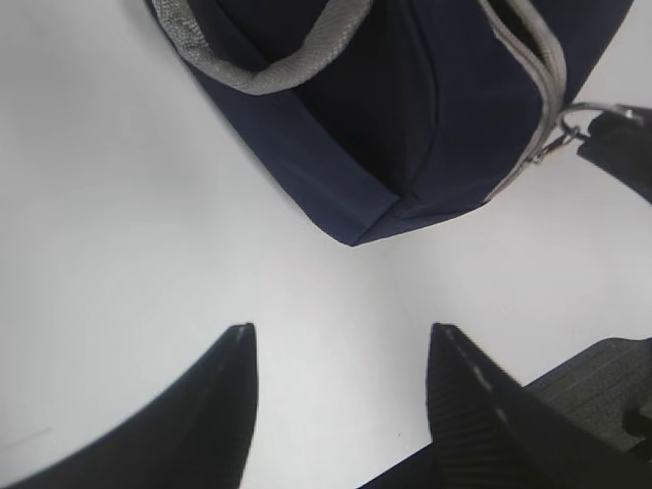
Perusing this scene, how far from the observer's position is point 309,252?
0.383 metres

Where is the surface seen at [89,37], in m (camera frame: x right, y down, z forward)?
(-0.158, -0.128, 0.339)

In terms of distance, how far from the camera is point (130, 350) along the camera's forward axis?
350mm

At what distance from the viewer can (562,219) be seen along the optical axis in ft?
1.458

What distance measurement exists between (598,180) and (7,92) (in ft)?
1.543

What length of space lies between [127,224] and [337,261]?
154 millimetres

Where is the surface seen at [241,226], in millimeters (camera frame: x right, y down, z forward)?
(-62, -1, 369)

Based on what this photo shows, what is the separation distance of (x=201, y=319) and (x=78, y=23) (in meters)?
0.217

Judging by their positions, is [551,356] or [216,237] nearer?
[216,237]

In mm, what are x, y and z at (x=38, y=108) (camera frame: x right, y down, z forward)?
(-189, -78, 332)

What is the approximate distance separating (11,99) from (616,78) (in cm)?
48.6

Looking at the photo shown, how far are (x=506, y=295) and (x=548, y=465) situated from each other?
15.25 inches

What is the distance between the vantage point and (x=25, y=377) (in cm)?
33.4

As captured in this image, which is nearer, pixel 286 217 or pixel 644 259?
pixel 286 217

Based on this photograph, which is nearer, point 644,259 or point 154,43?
point 154,43

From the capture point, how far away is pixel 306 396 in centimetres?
38.5

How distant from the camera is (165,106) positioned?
35.3 cm

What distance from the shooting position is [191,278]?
360 mm

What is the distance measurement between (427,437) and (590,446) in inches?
14.71

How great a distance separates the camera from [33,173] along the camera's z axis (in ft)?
1.089

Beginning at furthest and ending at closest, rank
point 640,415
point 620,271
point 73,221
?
point 640,415 → point 620,271 → point 73,221

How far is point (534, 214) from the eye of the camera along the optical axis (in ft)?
1.431

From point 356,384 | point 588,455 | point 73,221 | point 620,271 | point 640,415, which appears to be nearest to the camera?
point 588,455
